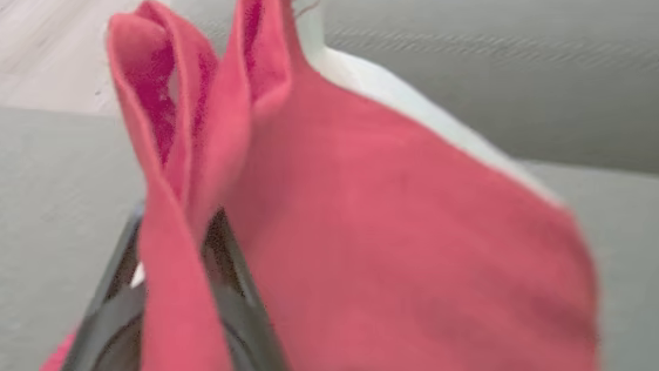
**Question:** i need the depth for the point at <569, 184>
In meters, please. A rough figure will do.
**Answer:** 0.30

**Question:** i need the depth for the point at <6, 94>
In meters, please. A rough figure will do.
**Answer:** 0.98

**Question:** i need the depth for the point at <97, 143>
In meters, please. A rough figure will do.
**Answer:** 0.32

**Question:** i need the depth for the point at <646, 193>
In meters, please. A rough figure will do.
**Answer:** 0.29

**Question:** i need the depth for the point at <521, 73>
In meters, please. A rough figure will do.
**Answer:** 0.44

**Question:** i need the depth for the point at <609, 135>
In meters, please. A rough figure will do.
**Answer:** 0.45

